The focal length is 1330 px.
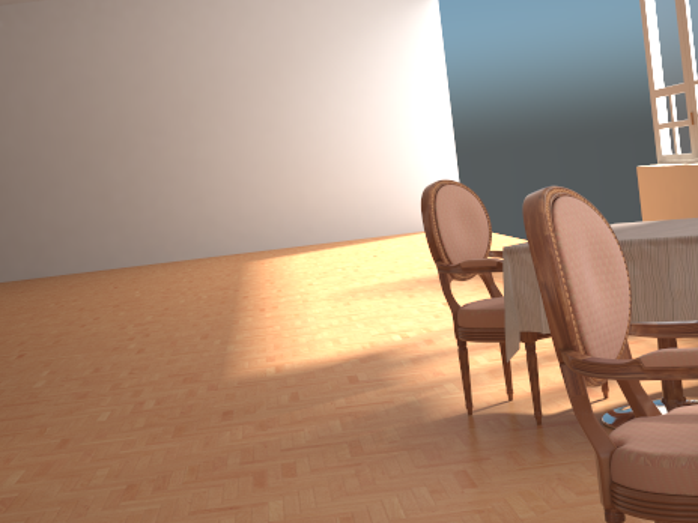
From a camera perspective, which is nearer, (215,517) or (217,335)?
(215,517)

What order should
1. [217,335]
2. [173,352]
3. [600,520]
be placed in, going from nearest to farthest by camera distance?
[600,520], [173,352], [217,335]

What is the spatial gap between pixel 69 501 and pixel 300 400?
1704 mm

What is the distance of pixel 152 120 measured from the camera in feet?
63.2

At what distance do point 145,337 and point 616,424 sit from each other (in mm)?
5351

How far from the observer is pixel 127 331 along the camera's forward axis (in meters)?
10.1

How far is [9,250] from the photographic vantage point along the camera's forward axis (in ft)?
63.2

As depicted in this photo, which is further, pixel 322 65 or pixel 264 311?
pixel 322 65

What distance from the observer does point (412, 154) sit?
64.2ft

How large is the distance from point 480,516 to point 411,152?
15927 millimetres

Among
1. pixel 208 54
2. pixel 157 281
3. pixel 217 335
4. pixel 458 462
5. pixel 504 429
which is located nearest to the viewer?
pixel 458 462

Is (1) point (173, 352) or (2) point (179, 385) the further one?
(1) point (173, 352)

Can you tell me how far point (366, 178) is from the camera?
1952 cm

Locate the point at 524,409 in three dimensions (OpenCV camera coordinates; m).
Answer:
(0.68, 0.58, 5.29)

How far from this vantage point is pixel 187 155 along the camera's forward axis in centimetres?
1934

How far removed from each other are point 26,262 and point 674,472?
58.0ft

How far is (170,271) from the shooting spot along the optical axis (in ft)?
56.2

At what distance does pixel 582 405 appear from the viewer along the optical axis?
8.60 ft

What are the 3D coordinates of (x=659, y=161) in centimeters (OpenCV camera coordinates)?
(215, -70, 935)

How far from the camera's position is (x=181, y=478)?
4729 mm

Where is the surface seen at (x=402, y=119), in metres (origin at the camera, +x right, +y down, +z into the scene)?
(0.78, -2.08, 19.51)

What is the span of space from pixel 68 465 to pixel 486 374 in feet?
6.65

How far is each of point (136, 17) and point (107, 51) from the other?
0.65m
